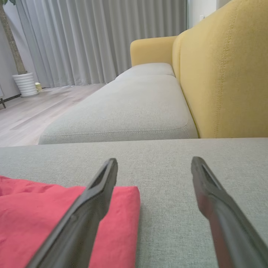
Query: Of the two, the surface at x=111, y=30 and the mustard-yellow padded backrest located at x=259, y=67, which is closest to the camera?
Result: mustard-yellow padded backrest located at x=259, y=67
Query: the depth at the surface at x=175, y=171, in m? A rough figure will do. Digits only.
Result: 0.3
Query: From the mustard-yellow padded backrest located at x=259, y=67, how far is the surface at x=28, y=10, in m? A rough figure will do. Digits only.
Result: 4.4
Query: I'm wondering how far the surface at x=111, y=30 is from the surface at x=84, y=87. Report lengths in m. A rough figure will do. Digits only.
Result: 1.1
Query: Which one is more in the foreground, the surface at x=192, y=19 or the surface at x=28, y=10?
Result: surface at x=192, y=19
Query: Which has the larger depth value, the surface at x=84, y=87 or the surface at x=238, y=171?
Result: surface at x=84, y=87
Query: Does the gap between the lens and the surface at x=112, y=148 exceed 0.2 m? Write 1 for yes and 0 for no.
Result: 1
